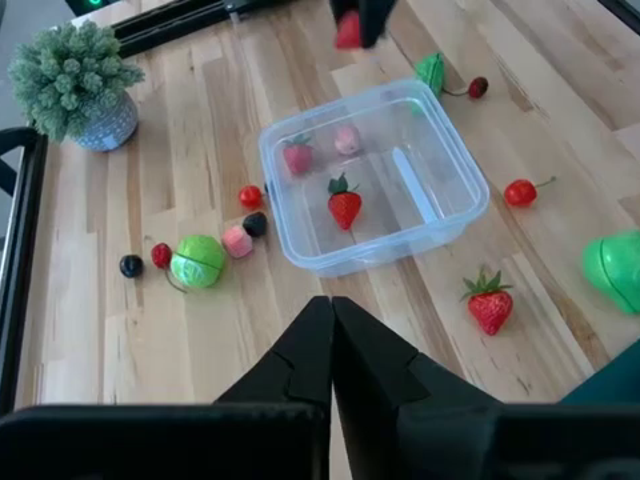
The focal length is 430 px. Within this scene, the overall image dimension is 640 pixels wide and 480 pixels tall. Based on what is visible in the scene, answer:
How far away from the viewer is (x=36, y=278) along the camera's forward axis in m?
0.47

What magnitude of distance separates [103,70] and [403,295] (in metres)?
0.42

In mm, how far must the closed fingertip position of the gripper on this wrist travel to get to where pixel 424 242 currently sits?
262

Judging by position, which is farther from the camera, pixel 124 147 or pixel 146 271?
pixel 124 147

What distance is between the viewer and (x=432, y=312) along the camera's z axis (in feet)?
1.19

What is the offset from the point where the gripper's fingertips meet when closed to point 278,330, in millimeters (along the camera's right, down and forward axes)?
(-42, 60, 273)

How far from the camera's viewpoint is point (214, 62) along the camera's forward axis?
621 millimetres

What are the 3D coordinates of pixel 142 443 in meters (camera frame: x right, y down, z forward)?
(-0.014, 0.016, 0.033)

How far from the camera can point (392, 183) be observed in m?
0.44

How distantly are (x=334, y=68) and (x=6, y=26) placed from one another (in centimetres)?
348.6

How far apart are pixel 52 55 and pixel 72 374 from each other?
34.4 centimetres

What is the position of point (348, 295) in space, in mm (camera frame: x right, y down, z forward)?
(25, 49, 386)

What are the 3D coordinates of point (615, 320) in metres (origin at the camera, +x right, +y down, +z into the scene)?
(0.223, 0.061, 0.334)

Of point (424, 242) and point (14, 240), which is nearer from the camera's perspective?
point (424, 242)

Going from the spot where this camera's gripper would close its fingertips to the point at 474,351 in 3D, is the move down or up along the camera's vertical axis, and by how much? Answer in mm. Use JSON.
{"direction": "down", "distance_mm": 67}

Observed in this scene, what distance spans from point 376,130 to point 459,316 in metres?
0.21

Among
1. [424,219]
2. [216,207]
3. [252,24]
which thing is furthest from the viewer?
[252,24]

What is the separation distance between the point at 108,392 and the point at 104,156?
31.9cm

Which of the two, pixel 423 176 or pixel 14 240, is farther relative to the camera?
pixel 14 240

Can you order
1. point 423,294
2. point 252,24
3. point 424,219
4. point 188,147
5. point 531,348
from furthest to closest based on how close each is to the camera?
point 252,24 > point 188,147 > point 424,219 > point 423,294 > point 531,348

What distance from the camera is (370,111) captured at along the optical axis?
0.43 meters

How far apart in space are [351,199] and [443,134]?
0.10 meters

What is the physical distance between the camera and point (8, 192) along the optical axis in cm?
56.8

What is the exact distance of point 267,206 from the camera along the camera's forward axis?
458 millimetres

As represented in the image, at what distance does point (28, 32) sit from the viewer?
2806mm

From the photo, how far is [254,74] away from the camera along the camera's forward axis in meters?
0.59

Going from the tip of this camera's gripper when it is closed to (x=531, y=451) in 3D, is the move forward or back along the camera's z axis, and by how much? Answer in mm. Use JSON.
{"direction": "back", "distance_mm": 73}
